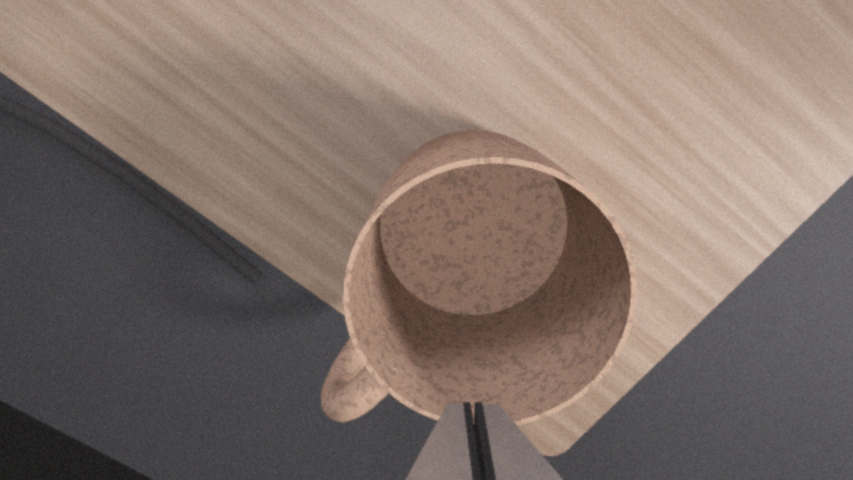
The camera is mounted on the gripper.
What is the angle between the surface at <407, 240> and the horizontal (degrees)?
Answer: 0
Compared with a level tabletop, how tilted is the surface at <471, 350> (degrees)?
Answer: 88
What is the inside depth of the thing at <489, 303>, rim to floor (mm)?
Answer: 64
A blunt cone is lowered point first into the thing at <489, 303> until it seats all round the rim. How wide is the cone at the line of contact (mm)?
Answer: 69
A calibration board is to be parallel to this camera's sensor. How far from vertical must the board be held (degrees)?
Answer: 73
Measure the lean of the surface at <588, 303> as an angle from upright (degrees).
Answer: 1
